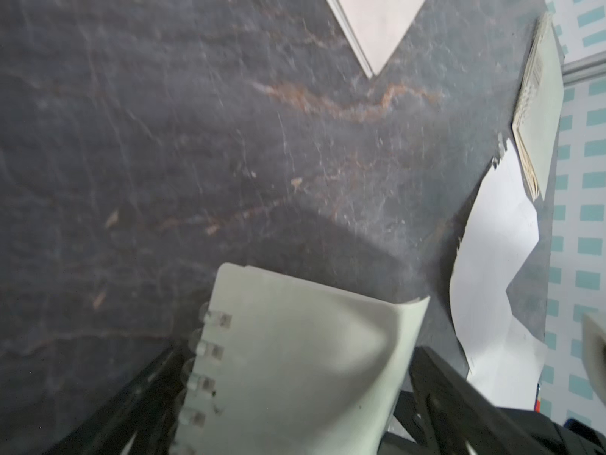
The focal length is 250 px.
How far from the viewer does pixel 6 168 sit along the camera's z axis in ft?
0.22

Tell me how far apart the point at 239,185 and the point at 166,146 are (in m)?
0.03

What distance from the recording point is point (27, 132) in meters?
0.07

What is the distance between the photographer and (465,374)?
0.876 feet

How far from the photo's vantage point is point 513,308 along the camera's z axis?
359mm

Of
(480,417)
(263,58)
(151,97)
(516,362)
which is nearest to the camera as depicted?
(480,417)

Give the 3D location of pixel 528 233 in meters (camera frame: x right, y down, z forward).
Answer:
(0.327, 0.008, 0.384)

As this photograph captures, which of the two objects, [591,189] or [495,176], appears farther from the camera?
[591,189]

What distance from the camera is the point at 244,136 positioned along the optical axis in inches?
4.27

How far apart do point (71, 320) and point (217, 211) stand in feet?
0.18

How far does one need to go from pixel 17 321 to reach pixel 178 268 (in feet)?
0.14

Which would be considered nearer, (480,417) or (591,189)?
(480,417)

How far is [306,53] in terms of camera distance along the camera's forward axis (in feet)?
0.41

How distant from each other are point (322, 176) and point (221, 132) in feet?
0.19

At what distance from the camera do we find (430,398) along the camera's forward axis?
0.09 metres

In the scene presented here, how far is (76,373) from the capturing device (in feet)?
0.26

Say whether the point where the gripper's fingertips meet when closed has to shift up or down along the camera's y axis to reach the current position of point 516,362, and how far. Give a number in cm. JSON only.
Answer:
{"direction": "down", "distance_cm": 12.7}

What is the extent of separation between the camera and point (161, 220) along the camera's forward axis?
9.0 centimetres

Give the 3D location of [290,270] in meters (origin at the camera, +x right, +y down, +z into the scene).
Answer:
(-0.007, 0.020, 0.127)

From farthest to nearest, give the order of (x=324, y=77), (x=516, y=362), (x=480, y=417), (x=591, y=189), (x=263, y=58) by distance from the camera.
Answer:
(x=591, y=189)
(x=516, y=362)
(x=324, y=77)
(x=263, y=58)
(x=480, y=417)

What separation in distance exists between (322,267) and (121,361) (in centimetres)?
9.4

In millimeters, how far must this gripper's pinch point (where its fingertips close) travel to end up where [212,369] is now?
29

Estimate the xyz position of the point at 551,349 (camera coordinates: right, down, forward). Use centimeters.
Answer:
(48.7, 22.4, 52.6)

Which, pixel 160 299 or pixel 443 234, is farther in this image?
pixel 443 234

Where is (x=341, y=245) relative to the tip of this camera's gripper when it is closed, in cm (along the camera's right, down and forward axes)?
(2.6, -3.8, 5.2)

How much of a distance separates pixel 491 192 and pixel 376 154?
0.19 m

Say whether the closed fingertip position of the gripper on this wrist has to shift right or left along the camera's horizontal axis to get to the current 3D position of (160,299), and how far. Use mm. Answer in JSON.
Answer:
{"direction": "left", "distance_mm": 48}
